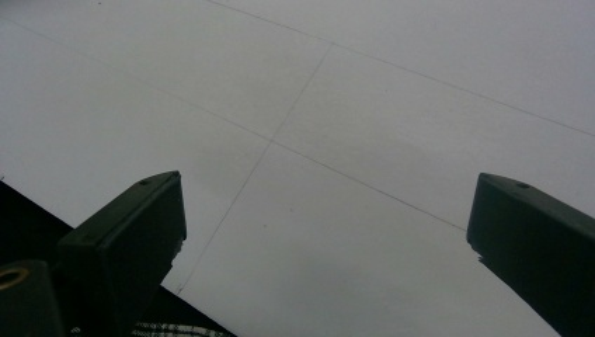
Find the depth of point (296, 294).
approximately 6.7 in
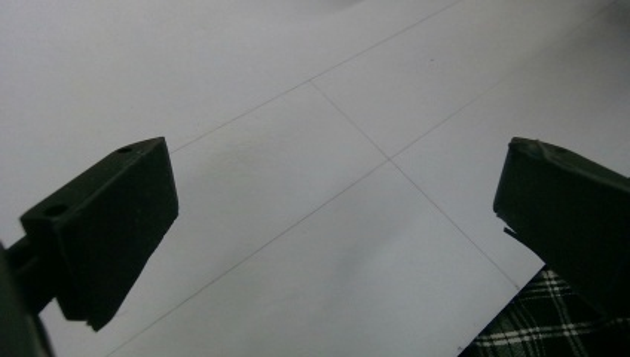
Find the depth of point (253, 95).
approximately 9.8 in
